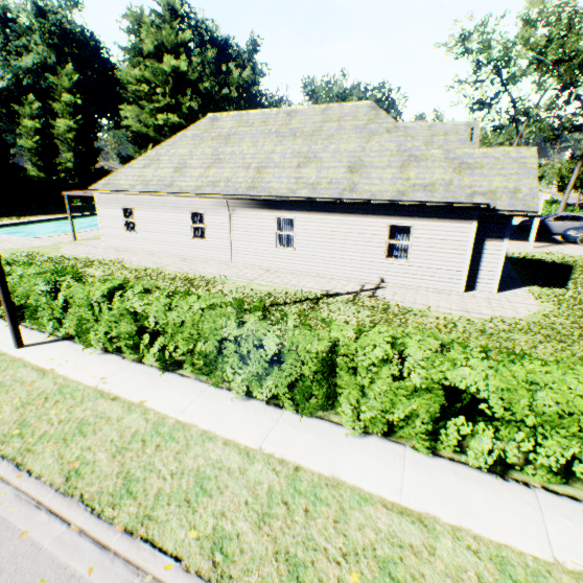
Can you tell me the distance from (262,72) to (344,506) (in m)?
80.1

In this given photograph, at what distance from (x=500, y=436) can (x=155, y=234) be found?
18087 millimetres

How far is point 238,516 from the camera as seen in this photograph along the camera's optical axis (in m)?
4.53

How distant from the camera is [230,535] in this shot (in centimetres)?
429

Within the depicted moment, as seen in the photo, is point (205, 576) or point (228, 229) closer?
point (205, 576)

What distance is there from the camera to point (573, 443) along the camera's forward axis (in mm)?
4822

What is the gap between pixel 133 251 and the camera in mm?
19323

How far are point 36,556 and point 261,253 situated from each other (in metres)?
13.5

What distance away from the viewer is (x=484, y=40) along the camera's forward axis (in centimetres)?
3517

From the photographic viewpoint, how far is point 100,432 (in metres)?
5.83

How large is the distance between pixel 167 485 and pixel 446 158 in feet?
49.1

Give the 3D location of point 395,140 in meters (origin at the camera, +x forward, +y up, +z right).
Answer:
(15.00, 6.74, 4.58)

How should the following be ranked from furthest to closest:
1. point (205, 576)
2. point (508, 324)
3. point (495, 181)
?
point (495, 181) > point (508, 324) > point (205, 576)

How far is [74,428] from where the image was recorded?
5882mm

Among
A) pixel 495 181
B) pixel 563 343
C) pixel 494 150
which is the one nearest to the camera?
pixel 563 343

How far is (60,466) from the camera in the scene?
5.13 metres

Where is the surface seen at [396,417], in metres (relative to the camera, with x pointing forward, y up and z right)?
(5.51, -2.02, 1.67)

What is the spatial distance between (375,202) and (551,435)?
10.2 metres

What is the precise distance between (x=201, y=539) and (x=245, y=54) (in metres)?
78.6

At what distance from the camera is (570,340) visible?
386 inches

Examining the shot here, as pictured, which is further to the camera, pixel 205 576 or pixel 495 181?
pixel 495 181

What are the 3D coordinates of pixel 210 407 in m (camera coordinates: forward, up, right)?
(6.55, -2.28, -1.61)

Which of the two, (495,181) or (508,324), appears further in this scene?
(495,181)
